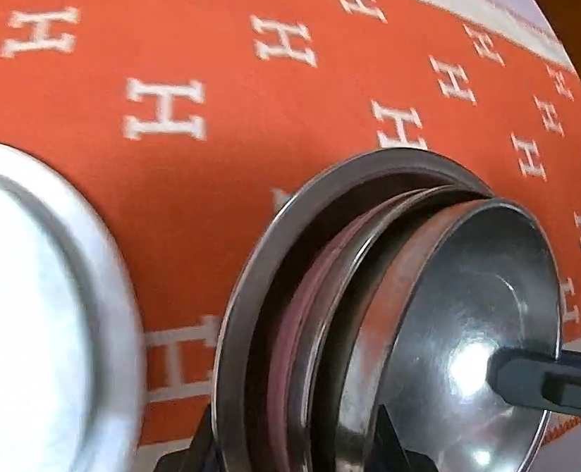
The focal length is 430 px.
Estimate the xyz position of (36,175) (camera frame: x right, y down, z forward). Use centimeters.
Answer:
(-12.3, -3.4, 18.6)

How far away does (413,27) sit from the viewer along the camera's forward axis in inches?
15.14

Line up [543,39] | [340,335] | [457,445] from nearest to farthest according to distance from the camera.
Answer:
[340,335]
[457,445]
[543,39]

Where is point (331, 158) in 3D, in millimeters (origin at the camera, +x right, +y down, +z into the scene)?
(27, -51, 282)

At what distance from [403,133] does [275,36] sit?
4.76 inches

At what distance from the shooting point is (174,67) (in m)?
0.259

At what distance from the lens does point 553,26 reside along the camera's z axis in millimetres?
1668

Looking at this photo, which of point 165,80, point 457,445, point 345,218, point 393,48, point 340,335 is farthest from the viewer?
point 393,48

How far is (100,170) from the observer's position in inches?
8.61

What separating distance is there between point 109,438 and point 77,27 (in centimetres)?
25.2

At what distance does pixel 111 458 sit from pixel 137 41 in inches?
9.74

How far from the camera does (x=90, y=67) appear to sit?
9.29 inches

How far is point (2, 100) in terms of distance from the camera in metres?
0.207

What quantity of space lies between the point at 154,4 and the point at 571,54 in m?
2.072

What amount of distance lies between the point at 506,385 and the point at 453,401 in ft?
0.073

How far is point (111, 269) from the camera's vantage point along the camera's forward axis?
18.6 cm

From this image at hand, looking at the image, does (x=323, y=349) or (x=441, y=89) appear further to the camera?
(x=441, y=89)

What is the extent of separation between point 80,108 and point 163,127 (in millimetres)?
52

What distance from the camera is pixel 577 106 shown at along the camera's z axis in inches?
20.04

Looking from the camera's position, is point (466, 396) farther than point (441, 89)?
No

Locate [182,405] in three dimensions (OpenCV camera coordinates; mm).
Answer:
(-53, 82, 196)

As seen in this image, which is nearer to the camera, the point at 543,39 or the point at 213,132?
the point at 213,132

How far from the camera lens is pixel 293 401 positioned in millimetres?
91
